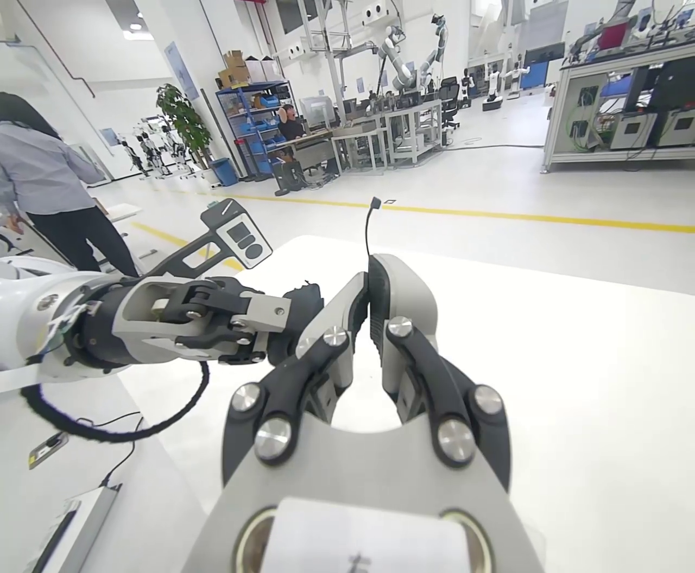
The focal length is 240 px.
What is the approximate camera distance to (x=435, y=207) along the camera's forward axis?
2.540 metres

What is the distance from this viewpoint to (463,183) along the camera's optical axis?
2.904 m

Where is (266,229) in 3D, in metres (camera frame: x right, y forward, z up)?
(-1.210, 2.860, 0.453)

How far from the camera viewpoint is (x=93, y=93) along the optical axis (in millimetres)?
4850

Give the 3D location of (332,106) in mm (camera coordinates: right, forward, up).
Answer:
(-630, 4228, 2840)

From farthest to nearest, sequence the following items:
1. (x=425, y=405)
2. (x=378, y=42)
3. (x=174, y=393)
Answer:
(x=378, y=42) > (x=174, y=393) > (x=425, y=405)

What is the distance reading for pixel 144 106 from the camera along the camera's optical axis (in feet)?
17.565

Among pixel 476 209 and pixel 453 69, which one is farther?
pixel 453 69

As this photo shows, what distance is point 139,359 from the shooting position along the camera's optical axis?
0.169 m

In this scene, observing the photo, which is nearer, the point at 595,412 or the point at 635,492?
the point at 635,492

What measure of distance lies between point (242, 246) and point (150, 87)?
26.068ft

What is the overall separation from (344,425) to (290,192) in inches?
160.13

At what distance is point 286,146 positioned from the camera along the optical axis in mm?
4033

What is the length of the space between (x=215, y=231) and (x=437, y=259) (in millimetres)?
480

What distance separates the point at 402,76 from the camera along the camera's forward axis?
3.435 metres

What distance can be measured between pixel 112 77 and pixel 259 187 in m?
4.055

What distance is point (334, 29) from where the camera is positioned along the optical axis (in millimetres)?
4117

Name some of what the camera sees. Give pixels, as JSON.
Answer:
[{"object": "zip tie", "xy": [376, 203]}]
